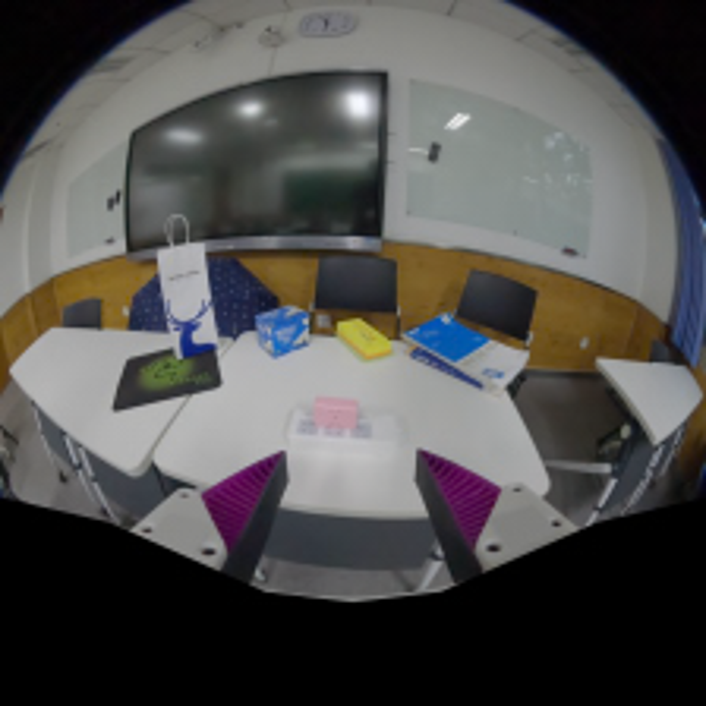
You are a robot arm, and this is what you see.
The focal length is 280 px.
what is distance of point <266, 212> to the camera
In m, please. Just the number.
1.40

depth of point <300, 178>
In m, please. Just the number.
1.28

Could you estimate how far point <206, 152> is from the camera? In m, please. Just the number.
1.15

